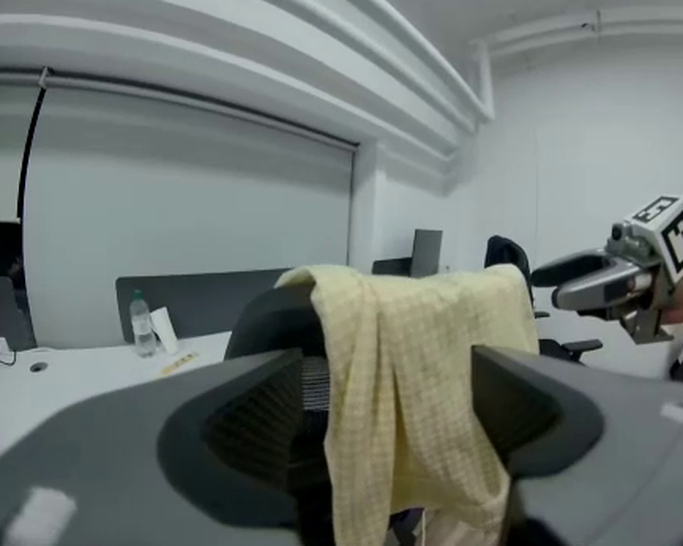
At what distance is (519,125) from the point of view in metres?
1.37

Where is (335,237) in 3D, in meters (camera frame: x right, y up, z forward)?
(-0.044, 0.226, 1.525)

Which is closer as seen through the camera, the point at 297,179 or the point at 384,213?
the point at 297,179

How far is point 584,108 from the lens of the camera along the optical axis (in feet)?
3.08

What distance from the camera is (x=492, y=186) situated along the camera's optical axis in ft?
5.39

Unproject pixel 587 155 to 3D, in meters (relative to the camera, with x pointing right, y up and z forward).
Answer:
(1.754, 0.806, 1.020)

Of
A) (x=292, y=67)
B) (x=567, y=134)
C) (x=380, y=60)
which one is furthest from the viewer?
(x=567, y=134)

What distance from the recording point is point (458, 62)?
61.29 inches

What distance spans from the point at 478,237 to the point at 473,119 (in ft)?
3.40

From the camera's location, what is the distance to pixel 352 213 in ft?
5.05

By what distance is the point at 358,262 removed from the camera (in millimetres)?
1532

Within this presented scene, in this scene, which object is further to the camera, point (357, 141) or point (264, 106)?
point (357, 141)

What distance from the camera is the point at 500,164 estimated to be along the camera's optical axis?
1563 mm

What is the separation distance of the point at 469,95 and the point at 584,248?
1.35 m

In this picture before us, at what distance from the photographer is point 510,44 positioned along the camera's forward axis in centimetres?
103.4

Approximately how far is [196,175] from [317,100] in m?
0.69

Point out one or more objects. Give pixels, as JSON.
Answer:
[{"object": "chair", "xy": [264, 311]}]

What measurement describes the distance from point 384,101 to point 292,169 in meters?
0.69
